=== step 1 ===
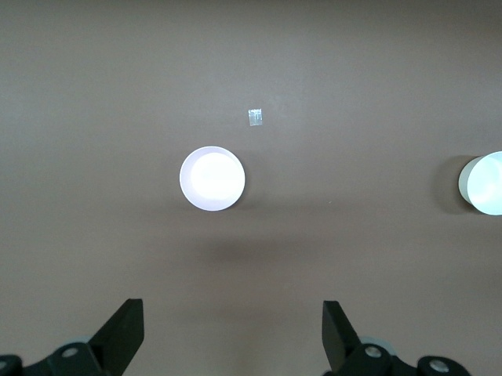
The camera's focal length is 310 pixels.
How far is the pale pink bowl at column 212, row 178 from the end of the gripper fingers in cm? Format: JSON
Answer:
{"value_cm": 44.5}
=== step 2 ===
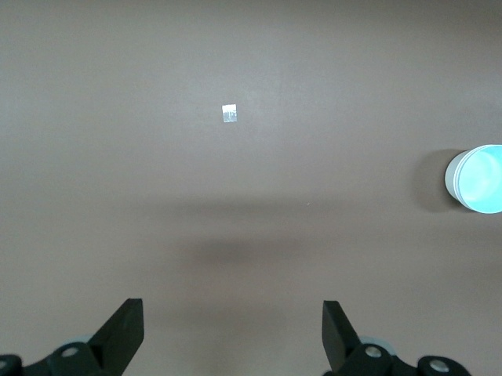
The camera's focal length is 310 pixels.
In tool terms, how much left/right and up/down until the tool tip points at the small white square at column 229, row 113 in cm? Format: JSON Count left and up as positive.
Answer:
{"left_cm": 3.3, "up_cm": 16.7}
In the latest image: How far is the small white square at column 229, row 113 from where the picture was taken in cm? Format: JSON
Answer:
{"value_cm": 54.3}
